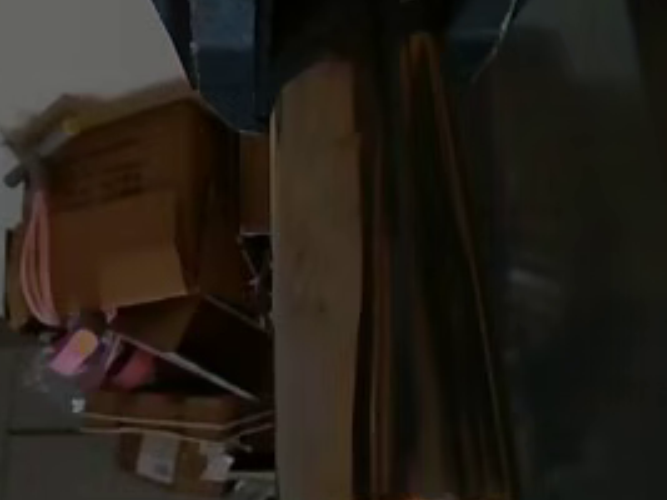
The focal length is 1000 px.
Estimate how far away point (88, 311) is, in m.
1.55
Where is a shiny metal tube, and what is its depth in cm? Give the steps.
Location: (393, 418)
Endpoints: (275, 303), (478, 276)
Span in pixels = sqrt((478 - 275)**2 + (303 - 276)**2) = 205 px
Actual span ~ 1.5 cm
Depth = focal length * actual span / span in pixels = 1000 * 1.5 / 205 = 7.3 cm
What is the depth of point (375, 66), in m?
0.08
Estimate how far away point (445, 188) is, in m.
0.07
